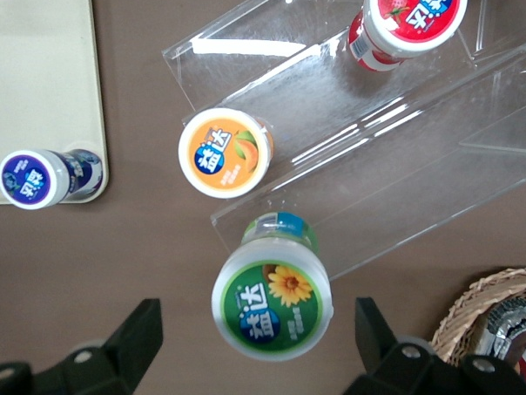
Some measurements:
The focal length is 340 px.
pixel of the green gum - (271, 301)
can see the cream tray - YES
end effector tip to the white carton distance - no white carton in this image
